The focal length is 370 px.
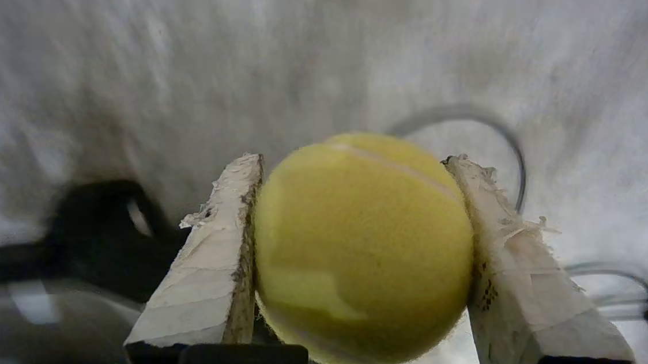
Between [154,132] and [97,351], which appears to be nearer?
[97,351]

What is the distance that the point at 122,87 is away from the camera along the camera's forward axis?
0.46 metres

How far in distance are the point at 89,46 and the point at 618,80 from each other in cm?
62.3

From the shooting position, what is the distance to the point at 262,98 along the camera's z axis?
1.493ft

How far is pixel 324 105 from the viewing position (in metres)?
0.46

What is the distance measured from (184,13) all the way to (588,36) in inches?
17.75

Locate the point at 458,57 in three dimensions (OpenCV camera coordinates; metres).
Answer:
(0.153, -0.142, 0.424)

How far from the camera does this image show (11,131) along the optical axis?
49.1 cm

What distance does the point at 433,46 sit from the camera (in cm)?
42.0

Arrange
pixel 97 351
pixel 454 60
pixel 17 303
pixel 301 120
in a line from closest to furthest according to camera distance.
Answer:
1. pixel 17 303
2. pixel 97 351
3. pixel 454 60
4. pixel 301 120

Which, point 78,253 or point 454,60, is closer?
point 78,253

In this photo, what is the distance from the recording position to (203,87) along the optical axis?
0.45 metres

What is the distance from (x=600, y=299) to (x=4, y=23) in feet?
2.96

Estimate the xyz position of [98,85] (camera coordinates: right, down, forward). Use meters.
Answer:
(-0.281, -0.120, 0.458)

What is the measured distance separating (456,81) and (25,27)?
510 millimetres

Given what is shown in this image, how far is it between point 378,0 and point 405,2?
0.096 feet

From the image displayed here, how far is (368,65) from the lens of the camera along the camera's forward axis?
17.02 inches

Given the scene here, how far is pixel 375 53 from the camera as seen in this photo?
427 mm

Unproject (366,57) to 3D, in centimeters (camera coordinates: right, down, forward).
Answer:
(4.8, -14.4, 42.9)

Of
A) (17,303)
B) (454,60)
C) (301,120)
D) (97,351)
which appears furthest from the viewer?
(301,120)

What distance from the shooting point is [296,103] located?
456 mm

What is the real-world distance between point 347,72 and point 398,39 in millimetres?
67
